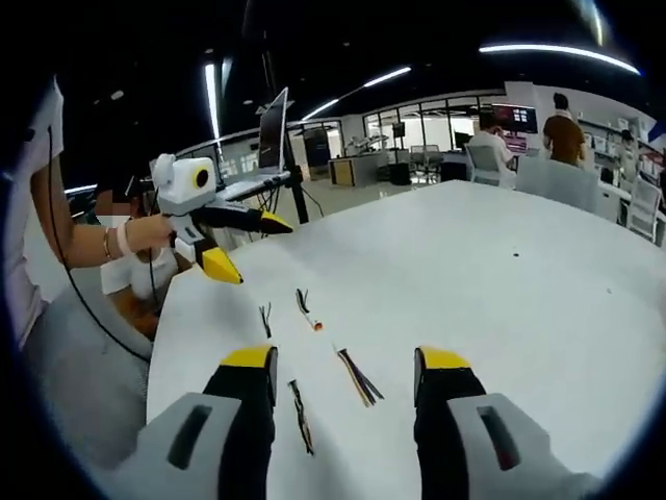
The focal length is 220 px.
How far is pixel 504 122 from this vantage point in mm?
2075

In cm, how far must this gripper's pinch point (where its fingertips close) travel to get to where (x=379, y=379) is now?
8.1

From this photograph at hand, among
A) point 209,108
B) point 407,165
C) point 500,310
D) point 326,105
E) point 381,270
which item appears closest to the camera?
point 500,310

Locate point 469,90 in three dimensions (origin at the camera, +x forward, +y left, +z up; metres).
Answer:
(3.532, -3.186, 4.006)

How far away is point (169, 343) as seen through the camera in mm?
240

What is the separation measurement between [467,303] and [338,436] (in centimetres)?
21.0

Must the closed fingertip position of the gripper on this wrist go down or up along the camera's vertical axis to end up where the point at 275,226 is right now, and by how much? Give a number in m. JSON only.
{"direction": "up", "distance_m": 0.092}

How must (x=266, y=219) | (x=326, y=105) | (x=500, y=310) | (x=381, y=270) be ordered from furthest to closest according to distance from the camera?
1. (x=326, y=105)
2. (x=381, y=270)
3. (x=266, y=219)
4. (x=500, y=310)

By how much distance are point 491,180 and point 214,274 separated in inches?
98.86

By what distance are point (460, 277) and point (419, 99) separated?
6191 mm

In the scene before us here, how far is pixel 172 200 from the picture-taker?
0.666 feet

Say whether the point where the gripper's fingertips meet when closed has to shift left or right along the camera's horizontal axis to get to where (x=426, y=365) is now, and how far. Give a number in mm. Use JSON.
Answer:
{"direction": "right", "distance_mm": 27}

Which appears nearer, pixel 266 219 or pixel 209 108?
pixel 266 219

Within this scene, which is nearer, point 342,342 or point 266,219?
point 342,342

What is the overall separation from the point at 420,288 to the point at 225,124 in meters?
5.940

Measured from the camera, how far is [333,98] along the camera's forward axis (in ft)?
15.296

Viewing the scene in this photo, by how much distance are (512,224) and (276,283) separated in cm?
54.6

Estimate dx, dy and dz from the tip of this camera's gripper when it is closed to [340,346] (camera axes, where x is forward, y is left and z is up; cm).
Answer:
(9.3, 1.0, -4.4)

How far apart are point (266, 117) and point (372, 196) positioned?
11.448 feet

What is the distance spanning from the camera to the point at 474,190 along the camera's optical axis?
741 mm

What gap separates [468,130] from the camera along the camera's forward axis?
13.285 ft

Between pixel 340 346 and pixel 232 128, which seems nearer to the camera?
pixel 340 346

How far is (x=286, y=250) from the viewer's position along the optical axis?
0.477 m

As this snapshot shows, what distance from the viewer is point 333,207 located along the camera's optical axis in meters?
3.593

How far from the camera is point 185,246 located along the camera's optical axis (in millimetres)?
197

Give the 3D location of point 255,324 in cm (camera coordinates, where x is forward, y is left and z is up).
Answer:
(26.9, 11.3, -9.5)

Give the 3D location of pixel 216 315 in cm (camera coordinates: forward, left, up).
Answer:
(29.6, 19.2, -9.6)
